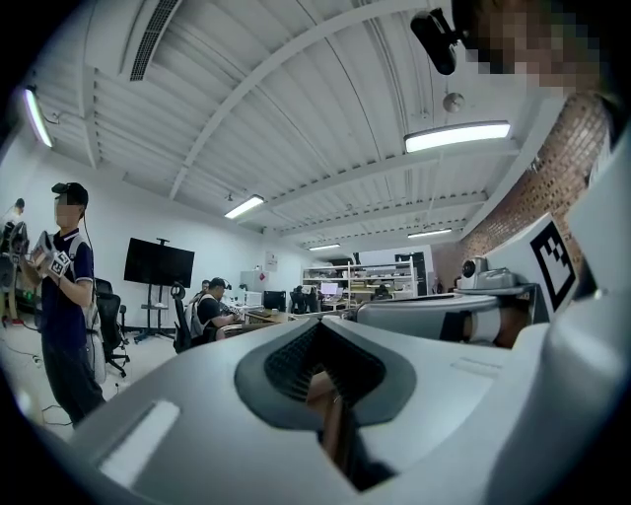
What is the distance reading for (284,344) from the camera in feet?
0.22

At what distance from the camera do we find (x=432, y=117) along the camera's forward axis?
139.4 cm

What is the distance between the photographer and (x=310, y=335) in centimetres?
9.3

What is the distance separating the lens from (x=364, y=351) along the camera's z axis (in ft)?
0.21

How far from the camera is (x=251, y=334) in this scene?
0.07 meters

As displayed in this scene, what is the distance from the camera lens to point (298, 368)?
0.251 ft

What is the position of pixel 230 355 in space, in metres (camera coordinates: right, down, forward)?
(-0.042, 0.054, 0.052)

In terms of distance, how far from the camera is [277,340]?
7.0cm

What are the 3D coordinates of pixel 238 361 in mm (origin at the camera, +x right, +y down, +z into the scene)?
(-37, 53, 50)

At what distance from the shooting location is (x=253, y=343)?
6.5 centimetres

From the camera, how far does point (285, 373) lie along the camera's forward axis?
6.5cm
